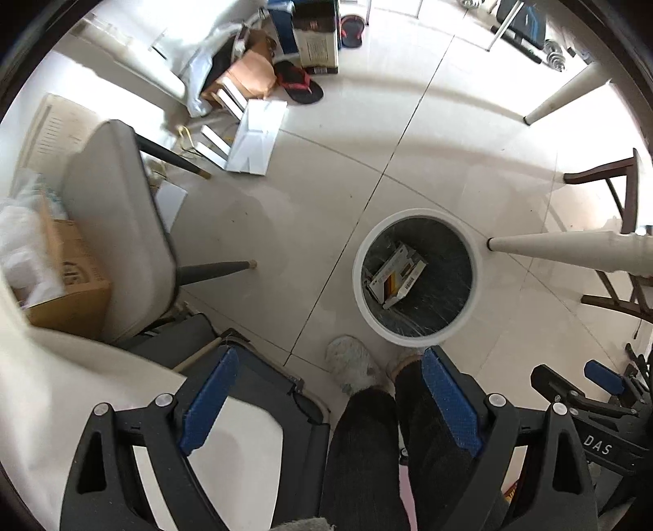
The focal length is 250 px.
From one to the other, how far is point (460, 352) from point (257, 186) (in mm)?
851

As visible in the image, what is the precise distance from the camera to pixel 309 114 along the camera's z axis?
0.698m

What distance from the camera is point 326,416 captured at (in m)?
0.737

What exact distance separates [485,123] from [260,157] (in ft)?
2.657

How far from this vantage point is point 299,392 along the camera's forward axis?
71.9 centimetres

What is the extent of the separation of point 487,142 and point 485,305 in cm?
57.8

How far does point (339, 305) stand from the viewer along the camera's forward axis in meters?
0.740

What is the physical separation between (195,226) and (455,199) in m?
0.851

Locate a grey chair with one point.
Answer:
(118, 229)

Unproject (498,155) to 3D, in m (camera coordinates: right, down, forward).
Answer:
(0.620, -0.431, 0.672)

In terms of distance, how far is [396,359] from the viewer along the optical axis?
0.715m

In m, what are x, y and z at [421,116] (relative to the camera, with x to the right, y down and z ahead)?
(0.318, -0.529, 0.677)

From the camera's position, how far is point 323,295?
2.428ft

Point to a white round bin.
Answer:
(360, 262)

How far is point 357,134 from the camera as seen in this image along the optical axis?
2.289 feet

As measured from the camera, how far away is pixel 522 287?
70.1 centimetres
